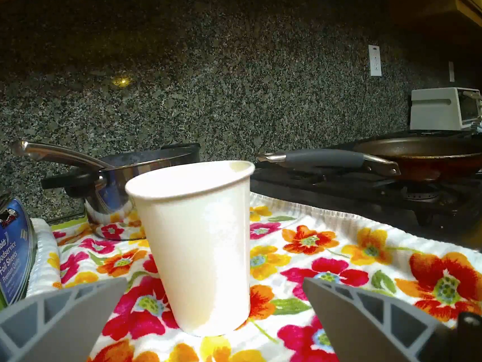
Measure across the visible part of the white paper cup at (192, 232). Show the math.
True span ≈ 12.5 cm
Endpoints: (188, 164), (200, 336)
Span in pixels = √((200 − 188)² + (336 − 164)²) = 172 px
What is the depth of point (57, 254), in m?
0.334
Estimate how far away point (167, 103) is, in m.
0.617
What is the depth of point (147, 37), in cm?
56.4
